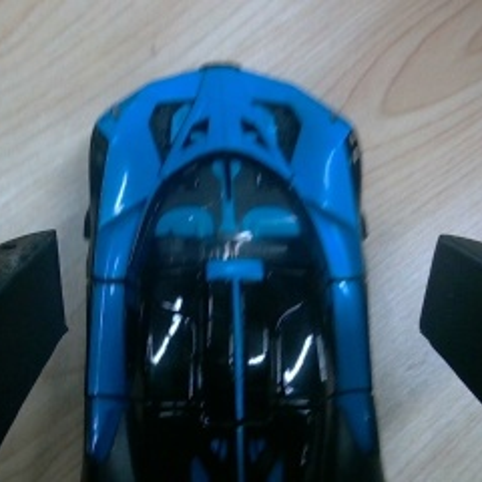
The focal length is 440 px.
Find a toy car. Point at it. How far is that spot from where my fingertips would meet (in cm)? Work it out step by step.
Where the fingertips would meet: at (239, 270), depth ≈ 11.4 cm
Toy car: at (227, 398), depth ≈ 7.5 cm
Forward = object depth - fingertip depth = 7.5 - 11.4 = -3.9 cm
Right of the fingertips ≈ -0.5 cm
Down from the fingertips ≈ 2.0 cm
Total distance = sqrt(forward^2 + right^2 + down^2) = sqrt((-3.9)^2 + (-0.5)^2 + 2.0^2) = 4.4 cm
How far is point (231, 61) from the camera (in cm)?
14.1
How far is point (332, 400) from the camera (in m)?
0.082
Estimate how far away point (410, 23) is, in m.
0.146
